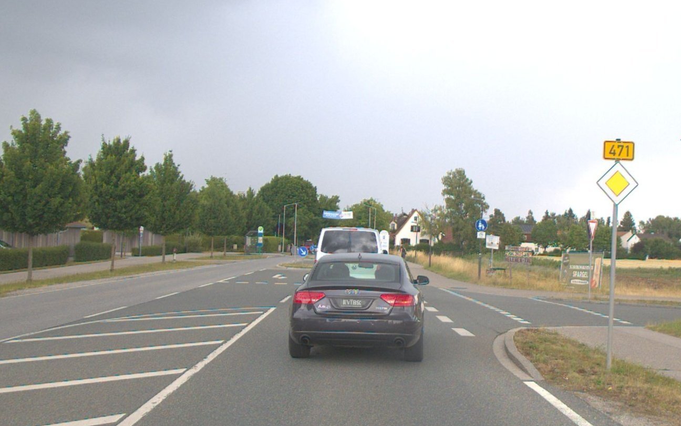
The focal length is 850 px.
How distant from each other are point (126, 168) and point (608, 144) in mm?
38880

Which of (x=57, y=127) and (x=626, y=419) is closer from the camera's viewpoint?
(x=626, y=419)

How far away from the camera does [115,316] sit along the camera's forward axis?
56.8 feet

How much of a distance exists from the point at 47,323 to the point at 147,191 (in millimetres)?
32167

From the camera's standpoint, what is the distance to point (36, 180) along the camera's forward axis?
114 ft

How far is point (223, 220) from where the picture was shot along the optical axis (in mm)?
77974

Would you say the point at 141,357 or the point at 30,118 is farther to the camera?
the point at 30,118

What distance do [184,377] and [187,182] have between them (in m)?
51.0

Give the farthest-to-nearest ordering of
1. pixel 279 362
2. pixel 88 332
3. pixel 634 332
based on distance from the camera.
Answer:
pixel 634 332
pixel 88 332
pixel 279 362

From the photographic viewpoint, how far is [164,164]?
59.7 metres

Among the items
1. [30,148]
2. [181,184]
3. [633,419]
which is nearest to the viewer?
[633,419]

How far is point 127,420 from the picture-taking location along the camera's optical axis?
7293 mm

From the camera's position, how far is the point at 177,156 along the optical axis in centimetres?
5944

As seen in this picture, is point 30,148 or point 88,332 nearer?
point 88,332

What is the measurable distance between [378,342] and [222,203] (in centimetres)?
6923

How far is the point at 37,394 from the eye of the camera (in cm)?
852

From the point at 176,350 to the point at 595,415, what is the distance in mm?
6476

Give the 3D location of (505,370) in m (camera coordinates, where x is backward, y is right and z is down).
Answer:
(-10.57, 2.08, 1.89)

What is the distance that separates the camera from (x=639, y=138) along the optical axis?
36.8 feet

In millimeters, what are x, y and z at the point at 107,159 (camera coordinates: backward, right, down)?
(-47702, -12884, -2841)

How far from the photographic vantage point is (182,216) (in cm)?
5844

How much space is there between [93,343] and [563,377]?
695 centimetres

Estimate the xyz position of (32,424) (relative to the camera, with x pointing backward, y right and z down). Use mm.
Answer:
(-7080, -2552, 1670)
